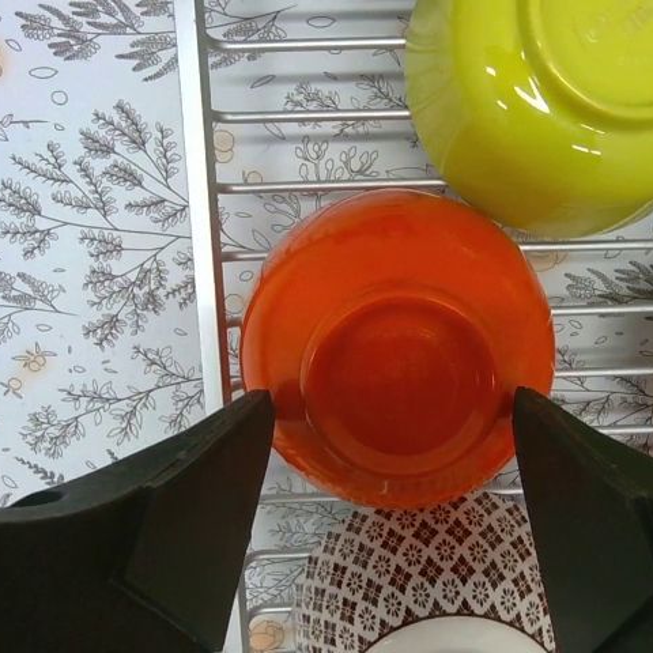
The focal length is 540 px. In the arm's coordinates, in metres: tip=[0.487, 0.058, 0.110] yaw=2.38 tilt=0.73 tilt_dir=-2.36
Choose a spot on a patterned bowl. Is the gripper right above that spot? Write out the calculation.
Patterned bowl: at (393, 570)
Spot straight below the gripper: (391, 401)
Error right in the image: about 0.001 m
Error up in the image: about -0.063 m
Image right, in the arm's axes = (cos(yaw), sin(yaw)) = (cos(2.38), sin(2.38)) = (-0.724, 0.690)
Image up, in the arm's axes = (-sin(yaw), cos(yaw)) = (-0.690, -0.724)
Move = error right * image right + error up * image up = 0.001 * (-0.724, 0.690) + (-0.063) * (-0.690, -0.724) = (0.043, 0.046) m
Goal = tip + move = (0.487, 0.058) + (0.043, 0.046) = (0.530, 0.104) m
Distance to move = sqrt(0.043^2 + 0.046^2) = 0.063 m
Lined up (within 0.02 m)? 0.063 >= 0.02, so no
